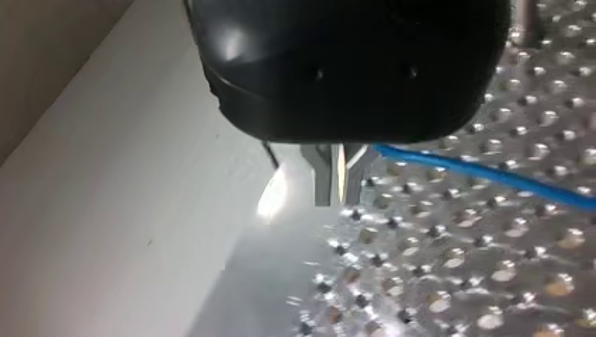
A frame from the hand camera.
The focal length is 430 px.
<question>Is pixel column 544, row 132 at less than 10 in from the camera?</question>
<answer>Yes</answer>
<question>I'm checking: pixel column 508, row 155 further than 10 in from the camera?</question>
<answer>No</answer>
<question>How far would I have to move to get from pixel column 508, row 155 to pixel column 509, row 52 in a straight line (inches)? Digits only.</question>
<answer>3</answer>
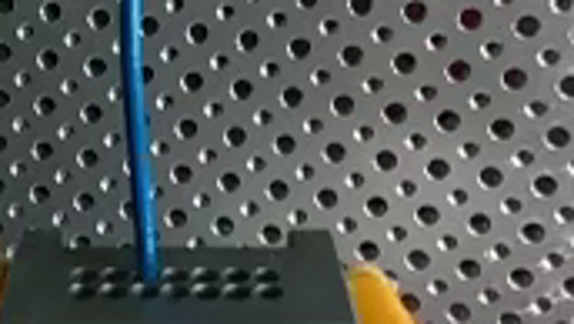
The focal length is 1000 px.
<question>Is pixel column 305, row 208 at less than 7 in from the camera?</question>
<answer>No</answer>
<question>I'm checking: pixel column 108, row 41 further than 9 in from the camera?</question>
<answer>Yes</answer>
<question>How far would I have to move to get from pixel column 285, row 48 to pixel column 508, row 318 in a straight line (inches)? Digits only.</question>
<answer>6</answer>
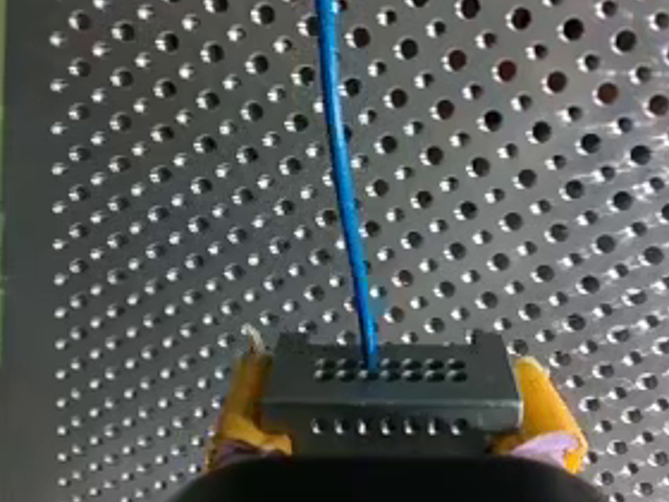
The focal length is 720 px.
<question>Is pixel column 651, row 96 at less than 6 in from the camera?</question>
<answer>No</answer>
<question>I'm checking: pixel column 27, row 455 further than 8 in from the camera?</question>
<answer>Yes</answer>
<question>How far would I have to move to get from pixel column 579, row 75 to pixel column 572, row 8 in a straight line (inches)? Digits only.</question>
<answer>1</answer>
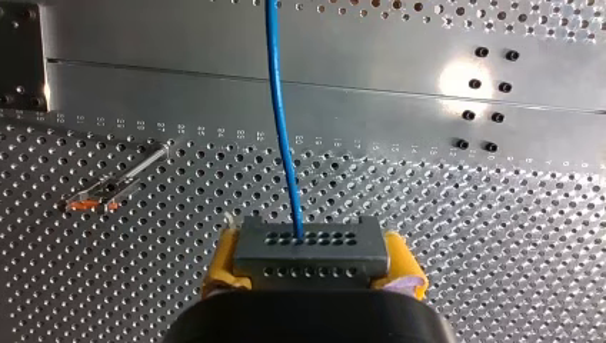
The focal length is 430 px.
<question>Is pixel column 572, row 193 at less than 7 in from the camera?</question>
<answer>No</answer>
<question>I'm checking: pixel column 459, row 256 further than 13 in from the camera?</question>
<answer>Yes</answer>
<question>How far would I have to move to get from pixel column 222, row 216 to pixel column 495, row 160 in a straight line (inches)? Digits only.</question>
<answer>12</answer>
